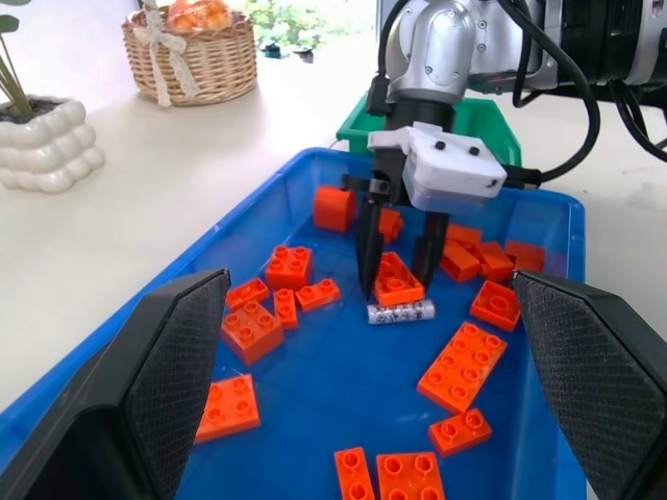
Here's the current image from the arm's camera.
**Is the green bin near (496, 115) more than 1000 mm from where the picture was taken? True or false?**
false

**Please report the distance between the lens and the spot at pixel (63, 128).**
43.5 cm

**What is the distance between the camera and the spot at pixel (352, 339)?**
27.3 cm

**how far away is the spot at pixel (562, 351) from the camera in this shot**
8.0 cm

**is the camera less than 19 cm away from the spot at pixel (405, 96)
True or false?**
false

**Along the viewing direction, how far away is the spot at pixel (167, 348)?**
6.7 cm

